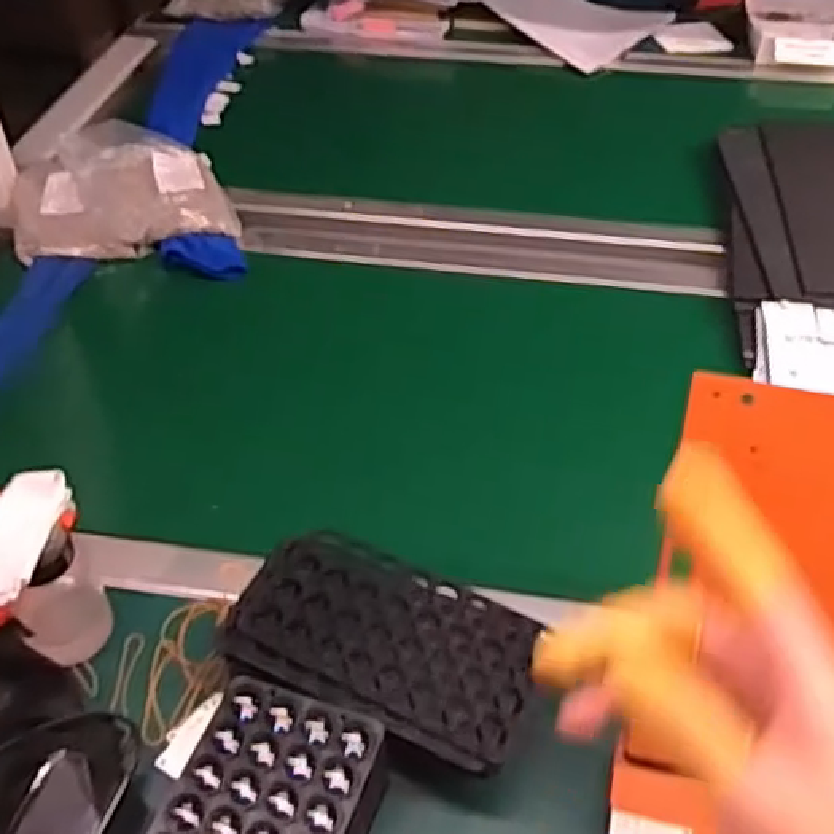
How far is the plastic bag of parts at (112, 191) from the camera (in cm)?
107.0
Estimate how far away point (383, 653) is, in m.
0.609
